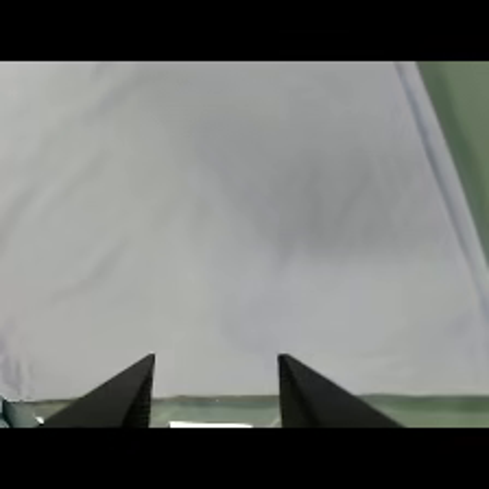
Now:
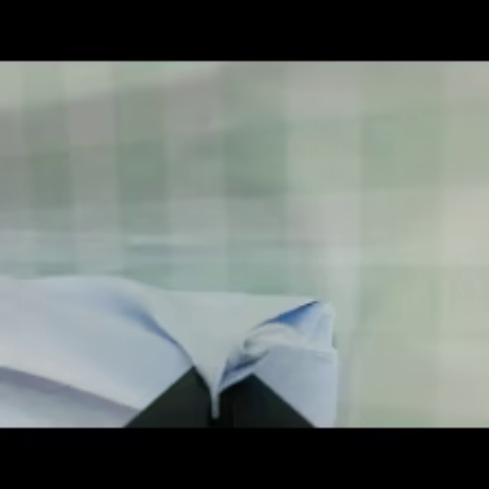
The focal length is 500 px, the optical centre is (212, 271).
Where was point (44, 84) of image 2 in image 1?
out of view
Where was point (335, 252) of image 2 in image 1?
out of view
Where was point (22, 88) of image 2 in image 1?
out of view
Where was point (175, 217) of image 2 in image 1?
out of view
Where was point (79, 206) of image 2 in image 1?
out of view
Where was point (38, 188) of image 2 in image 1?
out of view
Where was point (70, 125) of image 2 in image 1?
out of view
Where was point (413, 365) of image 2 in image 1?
out of view
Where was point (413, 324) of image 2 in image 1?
out of view
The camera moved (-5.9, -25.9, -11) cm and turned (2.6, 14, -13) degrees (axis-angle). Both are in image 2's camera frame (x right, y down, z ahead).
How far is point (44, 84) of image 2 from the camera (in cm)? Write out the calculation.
Match in image 1: out of view, so can't triangulate
Estimated depth ≈ 36.6 cm
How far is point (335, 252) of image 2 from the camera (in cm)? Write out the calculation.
Match in image 1: out of view, so can't triangulate
Estimated depth ≈ 28.9 cm
